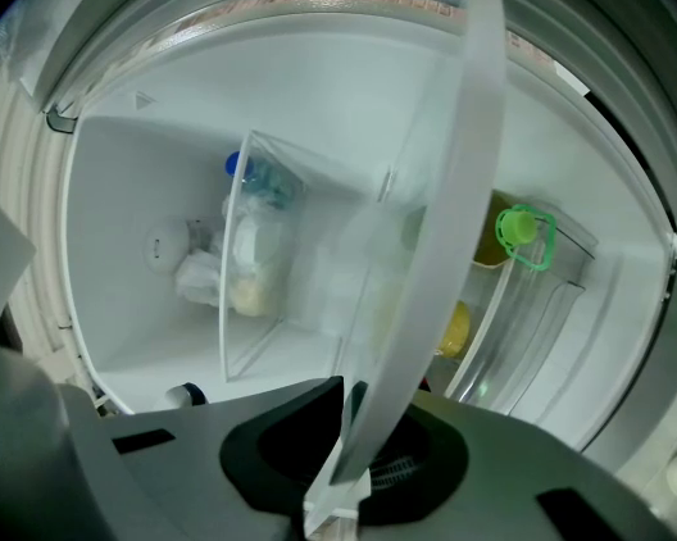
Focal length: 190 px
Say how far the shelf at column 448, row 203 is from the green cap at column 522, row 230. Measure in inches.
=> 6.5 inches
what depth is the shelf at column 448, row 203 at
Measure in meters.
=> 0.044 meters
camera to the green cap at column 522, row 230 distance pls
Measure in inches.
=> 5.2 inches
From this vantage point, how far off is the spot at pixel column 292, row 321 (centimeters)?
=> 56.7 centimeters
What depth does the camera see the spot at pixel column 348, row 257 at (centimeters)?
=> 51.1 centimeters
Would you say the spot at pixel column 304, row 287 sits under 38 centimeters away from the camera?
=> no
